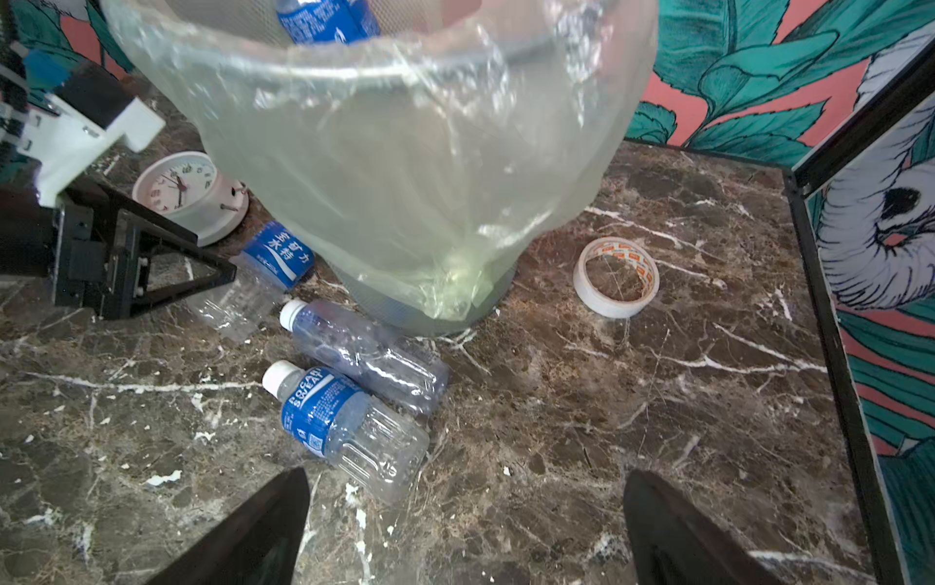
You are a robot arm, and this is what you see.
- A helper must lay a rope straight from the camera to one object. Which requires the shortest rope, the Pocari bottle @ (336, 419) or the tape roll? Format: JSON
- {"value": "the Pocari bottle"}
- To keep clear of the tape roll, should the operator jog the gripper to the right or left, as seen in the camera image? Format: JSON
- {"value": "left"}
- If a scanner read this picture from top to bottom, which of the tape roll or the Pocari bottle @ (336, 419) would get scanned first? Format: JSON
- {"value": "the tape roll"}
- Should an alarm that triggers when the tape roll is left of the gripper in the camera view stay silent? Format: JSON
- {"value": "yes"}
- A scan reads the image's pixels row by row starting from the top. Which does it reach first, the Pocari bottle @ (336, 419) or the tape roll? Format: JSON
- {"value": "the tape roll"}
